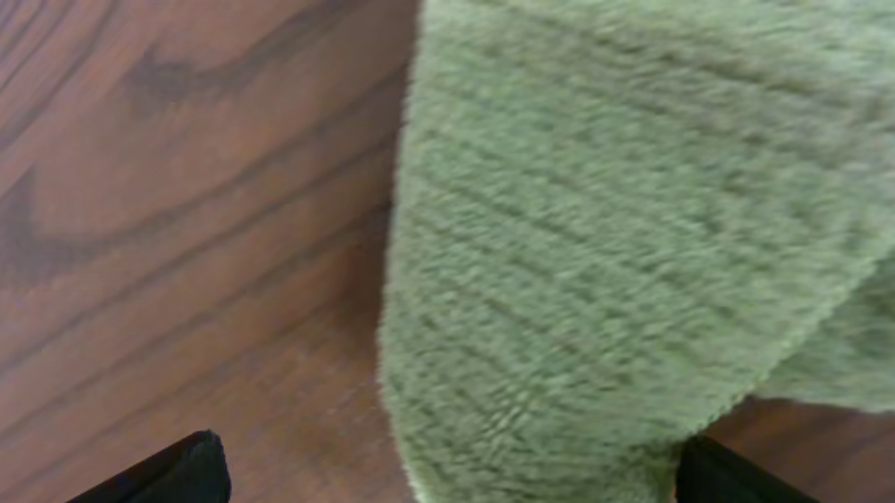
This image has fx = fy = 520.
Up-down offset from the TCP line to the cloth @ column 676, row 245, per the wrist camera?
4.3 centimetres up
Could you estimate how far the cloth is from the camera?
8.0 centimetres
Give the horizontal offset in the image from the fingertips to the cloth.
3.6 centimetres to the right
